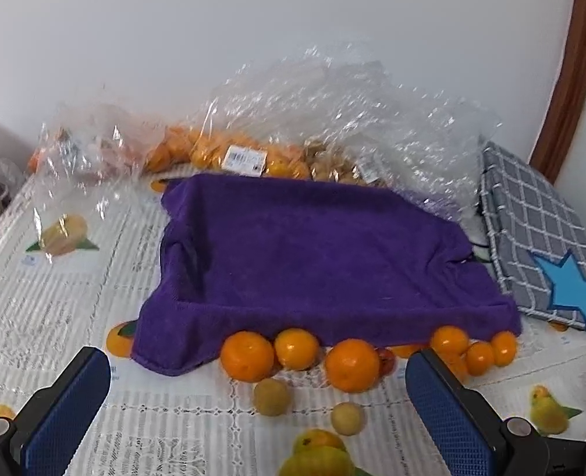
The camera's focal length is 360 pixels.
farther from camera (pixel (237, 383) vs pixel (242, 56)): Pixel (242, 56).
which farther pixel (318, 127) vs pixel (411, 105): Pixel (318, 127).
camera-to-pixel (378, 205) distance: 46.0 centimeters.
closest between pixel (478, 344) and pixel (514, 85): Pixel (478, 344).
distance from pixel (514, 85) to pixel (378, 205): 44.3 centimeters.
